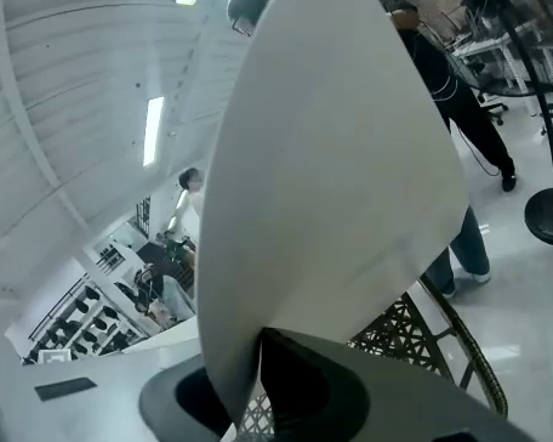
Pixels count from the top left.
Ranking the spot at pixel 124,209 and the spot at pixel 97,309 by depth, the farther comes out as the spot at pixel 124,209.
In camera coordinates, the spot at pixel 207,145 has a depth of 4.28 m.
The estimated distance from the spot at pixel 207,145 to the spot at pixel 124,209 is 2.50 m.
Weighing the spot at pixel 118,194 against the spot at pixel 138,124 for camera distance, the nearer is the spot at pixel 138,124.
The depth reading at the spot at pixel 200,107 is 3.07 m.
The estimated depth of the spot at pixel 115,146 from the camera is 2.02 m.
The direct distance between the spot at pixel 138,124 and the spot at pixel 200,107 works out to 1.32 m.
